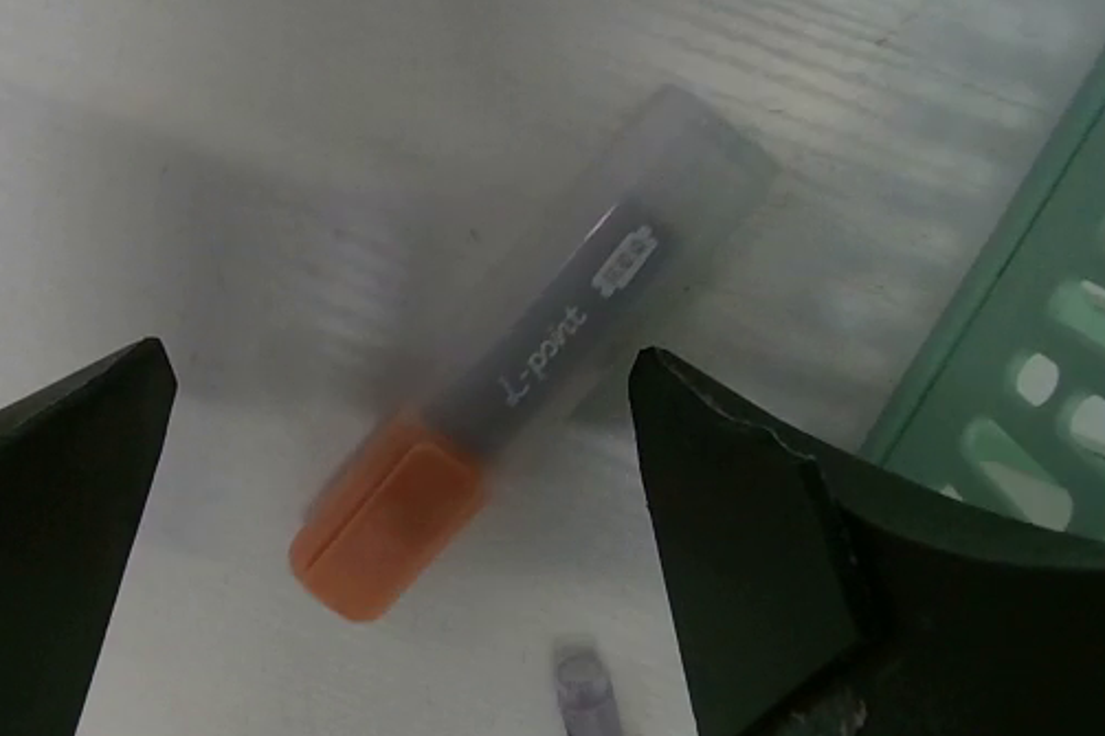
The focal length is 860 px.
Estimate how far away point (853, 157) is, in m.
0.143
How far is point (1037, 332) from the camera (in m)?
0.137
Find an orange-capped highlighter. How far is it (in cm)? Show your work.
Position in the image: (682, 176)
Endpoints: (308, 587), (726, 127)
Apparent span = sqrt((726 - 308)^2 + (587 - 127)^2) = 622 px
Physical span ≈ 11.3 cm
Distance from the camera = focal length * physical span / apparent span = 860 * 11.3 / 622 = 15.6 cm
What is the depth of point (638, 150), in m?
0.147
